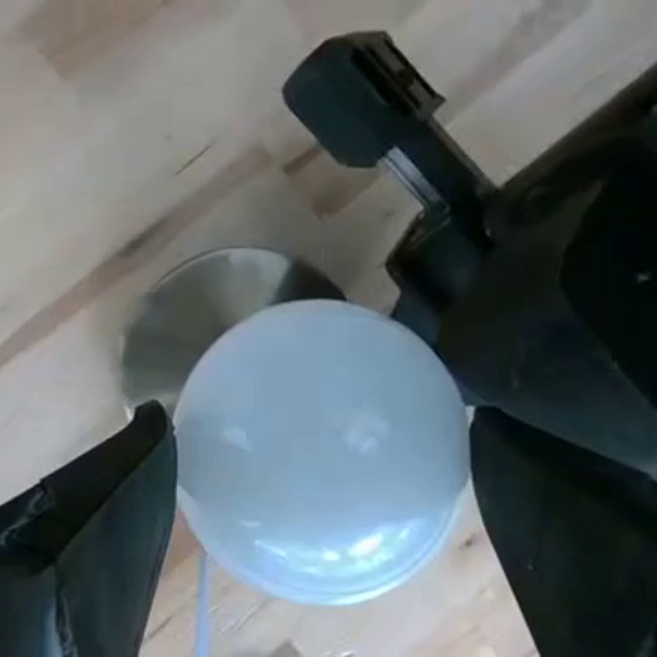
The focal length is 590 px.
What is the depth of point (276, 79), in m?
0.241
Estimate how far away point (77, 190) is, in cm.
23.2
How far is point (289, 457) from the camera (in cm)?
10.7
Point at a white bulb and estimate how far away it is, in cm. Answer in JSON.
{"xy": [323, 417], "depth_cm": 10.7}
